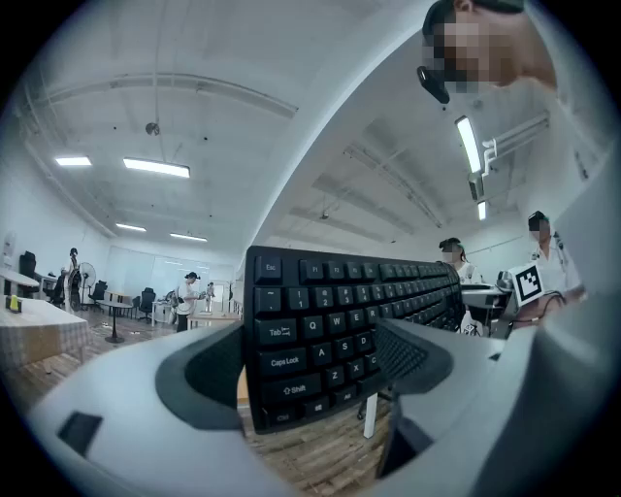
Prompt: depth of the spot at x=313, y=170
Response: 1.09 m.

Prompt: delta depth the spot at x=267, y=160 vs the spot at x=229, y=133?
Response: 0.70 m.

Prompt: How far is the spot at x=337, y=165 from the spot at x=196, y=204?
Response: 4.16 m.

